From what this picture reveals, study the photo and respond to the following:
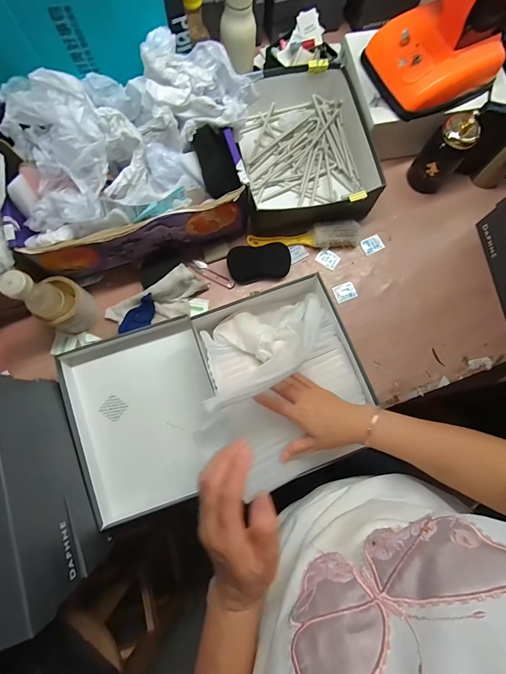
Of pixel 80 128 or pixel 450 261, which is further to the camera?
pixel 450 261

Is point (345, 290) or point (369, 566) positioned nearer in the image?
point (369, 566)

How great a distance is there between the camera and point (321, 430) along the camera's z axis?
17.87 inches

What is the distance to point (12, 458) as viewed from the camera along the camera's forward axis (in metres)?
0.41

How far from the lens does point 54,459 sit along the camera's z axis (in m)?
0.49

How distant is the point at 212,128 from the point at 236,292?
29.4 cm

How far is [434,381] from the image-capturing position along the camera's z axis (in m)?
0.64

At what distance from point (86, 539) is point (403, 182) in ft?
2.91

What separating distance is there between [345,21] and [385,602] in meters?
1.13

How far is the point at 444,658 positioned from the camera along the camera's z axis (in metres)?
0.19

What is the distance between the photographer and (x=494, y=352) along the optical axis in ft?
2.12

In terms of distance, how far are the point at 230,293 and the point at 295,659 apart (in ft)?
1.79

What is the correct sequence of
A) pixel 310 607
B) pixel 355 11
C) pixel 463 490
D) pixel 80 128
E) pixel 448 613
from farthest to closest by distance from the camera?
pixel 355 11, pixel 80 128, pixel 463 490, pixel 310 607, pixel 448 613

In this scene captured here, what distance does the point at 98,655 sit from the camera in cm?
60.3

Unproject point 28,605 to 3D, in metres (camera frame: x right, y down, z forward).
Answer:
(-0.244, 0.292, 0.359)

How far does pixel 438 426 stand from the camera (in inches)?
16.04

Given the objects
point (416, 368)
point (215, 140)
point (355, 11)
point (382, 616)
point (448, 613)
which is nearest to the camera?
point (448, 613)

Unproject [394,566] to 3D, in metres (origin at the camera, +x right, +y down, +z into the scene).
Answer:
(0.109, 0.177, 0.254)

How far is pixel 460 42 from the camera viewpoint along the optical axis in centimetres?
55.2

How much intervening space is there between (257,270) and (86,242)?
12.18 inches

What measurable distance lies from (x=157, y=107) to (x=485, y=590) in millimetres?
676

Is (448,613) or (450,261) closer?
(448,613)

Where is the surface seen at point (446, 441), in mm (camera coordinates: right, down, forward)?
(232, 126, 397)
